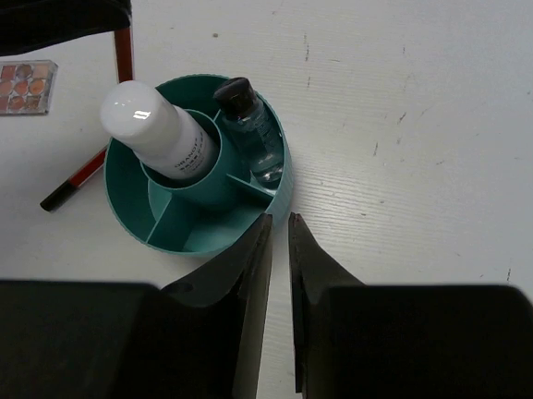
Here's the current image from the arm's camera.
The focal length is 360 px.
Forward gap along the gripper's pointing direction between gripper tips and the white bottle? 7.1 centimeters
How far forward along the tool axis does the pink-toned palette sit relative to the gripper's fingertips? 27.8 centimeters
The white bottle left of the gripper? yes
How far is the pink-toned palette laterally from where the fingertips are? left by 31.7 centimeters
